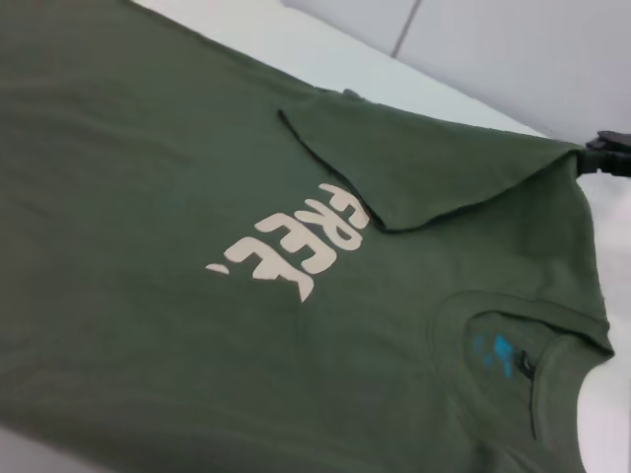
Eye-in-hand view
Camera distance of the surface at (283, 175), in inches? 18.3
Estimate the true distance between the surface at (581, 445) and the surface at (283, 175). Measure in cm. 27.2
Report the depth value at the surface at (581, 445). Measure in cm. 36.5
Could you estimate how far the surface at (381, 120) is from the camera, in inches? 22.0
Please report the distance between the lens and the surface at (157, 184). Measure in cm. 39.5
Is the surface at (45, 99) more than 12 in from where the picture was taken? Yes.
